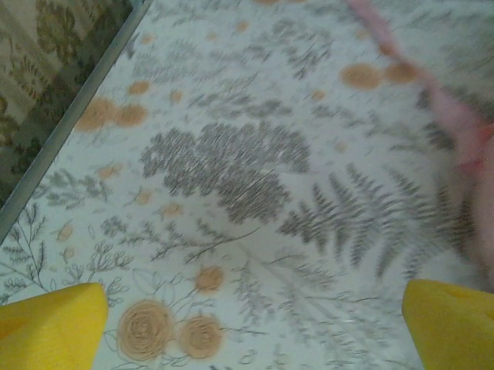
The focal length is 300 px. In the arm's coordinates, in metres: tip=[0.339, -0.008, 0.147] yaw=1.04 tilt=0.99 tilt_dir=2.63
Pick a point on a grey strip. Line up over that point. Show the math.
Grey strip: at (21, 194)
Where the gripper would land: (260, 331)
Error right in the image ~ -0.216 m
Error up in the image ~ 0.115 m
Image right, in the arm's axes = (cos(yaw), sin(yaw)) = (cos(1.04), sin(1.04)) = (0.506, 0.862)
Image up, in the arm's axes = (-sin(yaw), cos(yaw)) = (-0.862, 0.506)
Move = error right * image right + error up * image up = -0.216 * (0.506, 0.862) + 0.115 * (-0.862, 0.506) = (-0.208, -0.128) m
Target = tip + move = (0.339, -0.008) + (-0.208, -0.128) = (0.131, -0.136) m
Length of the move = sqrt((-0.208)**2 + (-0.128)**2) = 0.244 m
Lined up before the move (within 0.02 m)? 0.244 >= 0.02, so no
